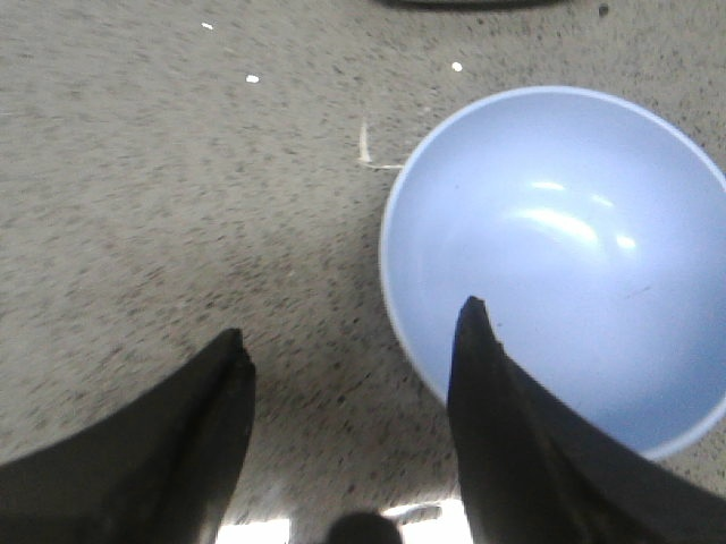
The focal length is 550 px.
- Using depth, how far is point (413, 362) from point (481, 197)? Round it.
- About 4 in
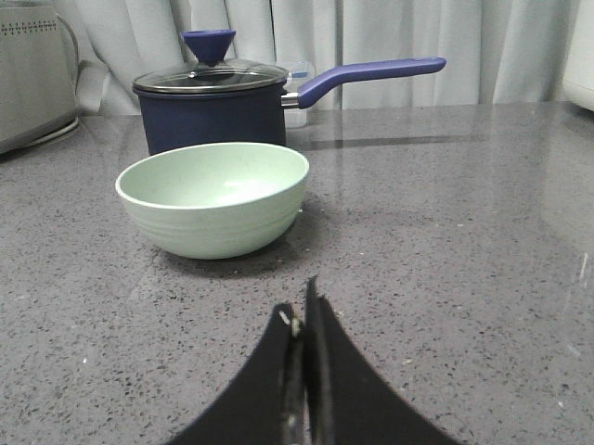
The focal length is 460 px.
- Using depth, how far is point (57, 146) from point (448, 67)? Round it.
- About 22 in
